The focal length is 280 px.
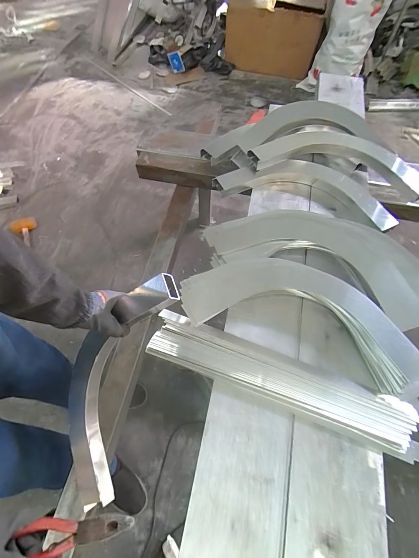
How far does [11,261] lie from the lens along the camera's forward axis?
367 millimetres

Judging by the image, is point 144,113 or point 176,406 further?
point 144,113

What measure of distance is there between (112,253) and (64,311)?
979mm

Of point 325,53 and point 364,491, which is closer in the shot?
point 364,491

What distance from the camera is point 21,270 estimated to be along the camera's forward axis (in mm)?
383

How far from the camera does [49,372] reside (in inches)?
28.02

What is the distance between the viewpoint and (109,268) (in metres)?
1.372

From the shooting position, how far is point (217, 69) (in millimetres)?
2024

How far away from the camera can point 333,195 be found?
2.336 feet

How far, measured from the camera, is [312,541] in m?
0.413

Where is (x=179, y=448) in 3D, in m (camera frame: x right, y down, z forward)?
(-0.111, 0.623, 1.017)

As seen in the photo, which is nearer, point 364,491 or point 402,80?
point 364,491

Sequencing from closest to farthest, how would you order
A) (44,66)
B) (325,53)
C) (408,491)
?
(408,491) < (325,53) < (44,66)

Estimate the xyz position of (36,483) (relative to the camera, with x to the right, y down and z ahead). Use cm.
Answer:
(-37.5, 44.2, 60.0)

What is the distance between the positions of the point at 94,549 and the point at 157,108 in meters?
2.229

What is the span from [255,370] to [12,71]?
9.156 ft

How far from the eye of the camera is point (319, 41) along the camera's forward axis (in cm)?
185.5

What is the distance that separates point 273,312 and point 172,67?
2.195 m

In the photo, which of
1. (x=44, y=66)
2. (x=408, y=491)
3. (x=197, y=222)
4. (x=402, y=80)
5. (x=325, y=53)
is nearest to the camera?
(x=408, y=491)

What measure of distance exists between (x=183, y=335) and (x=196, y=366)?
64mm

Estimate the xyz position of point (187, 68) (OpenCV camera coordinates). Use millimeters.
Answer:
(-164, -1576, 2073)

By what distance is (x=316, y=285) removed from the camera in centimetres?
54.1

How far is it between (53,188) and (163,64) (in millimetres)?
1287
